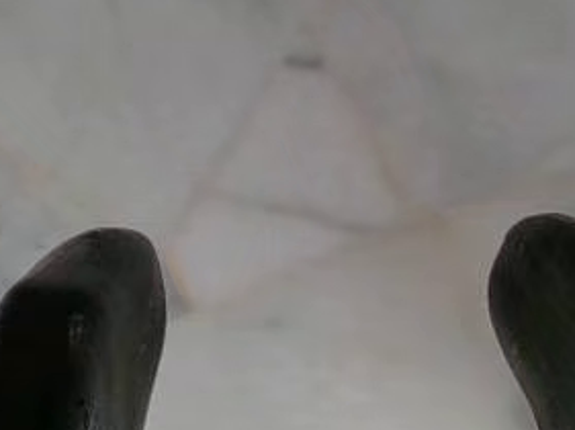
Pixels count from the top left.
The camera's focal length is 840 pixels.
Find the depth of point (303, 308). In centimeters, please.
Approximately 68.4 cm
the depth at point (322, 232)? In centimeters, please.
Approximately 68.1 cm
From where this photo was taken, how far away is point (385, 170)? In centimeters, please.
Approximately 67.3 cm
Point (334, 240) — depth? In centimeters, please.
Approximately 67.9 cm
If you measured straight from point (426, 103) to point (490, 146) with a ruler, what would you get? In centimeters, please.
Approximately 6.1 cm
